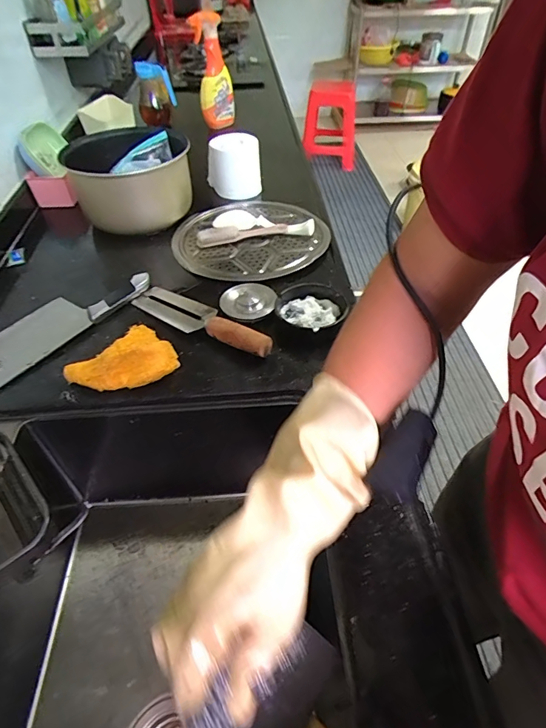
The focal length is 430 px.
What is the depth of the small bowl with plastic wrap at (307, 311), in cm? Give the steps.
Opposite edges: (275, 308), (348, 308)
Actual size ≈ 10.6 cm
Size in the image = 348 - 275 = 73 px
Depth = focal length · actual size / size in the image = 430 · 10.6 / 73 = 62.4 cm
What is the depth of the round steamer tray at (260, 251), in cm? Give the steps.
Opposite edges: (173, 254), (330, 231)
Actual size ≈ 29.1 cm
Size in the image = √((330 - 173)² + (254 - 231)²) = 159 px
Depth = focal length · actual size / size in the image = 430 · 29.1 / 159 = 78.7 cm
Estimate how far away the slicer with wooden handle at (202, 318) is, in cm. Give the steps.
Opposite edges: (138, 296), (271, 350)
Actual size ≈ 20.4 cm
Size in the image = √((271 - 138)² + (350 - 296)²) = 144 px
Depth = focal length · actual size / size in the image = 430 · 20.4 / 144 = 60.9 cm
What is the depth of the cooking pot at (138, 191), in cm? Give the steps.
Opposite edges: (67, 179), (191, 179)
Actual size ≈ 23.5 cm
Size in the image = 191 - 67 = 124 px
Depth = focal length · actual size / size in the image = 430 · 23.5 / 124 = 81.5 cm
